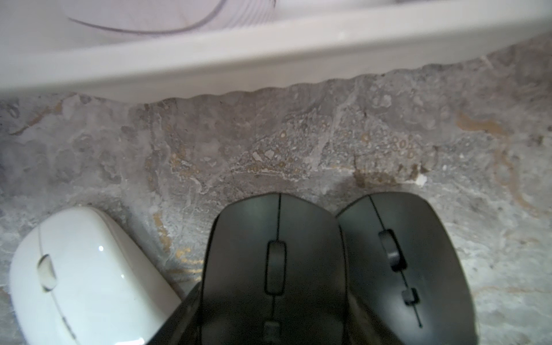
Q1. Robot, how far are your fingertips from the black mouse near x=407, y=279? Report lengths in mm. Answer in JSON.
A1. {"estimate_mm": 63}

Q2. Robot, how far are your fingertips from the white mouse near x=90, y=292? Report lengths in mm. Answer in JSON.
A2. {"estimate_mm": 87}

